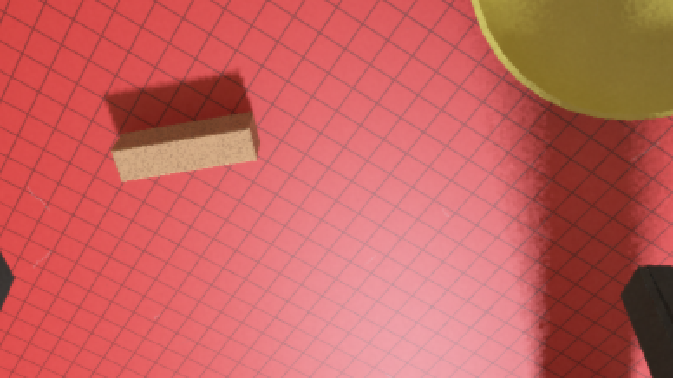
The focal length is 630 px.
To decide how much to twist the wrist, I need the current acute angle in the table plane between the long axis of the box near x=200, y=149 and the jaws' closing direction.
11°.
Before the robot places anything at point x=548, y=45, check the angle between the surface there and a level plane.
39°.
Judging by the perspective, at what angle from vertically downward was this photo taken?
30°.
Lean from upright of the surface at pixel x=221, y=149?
90°.
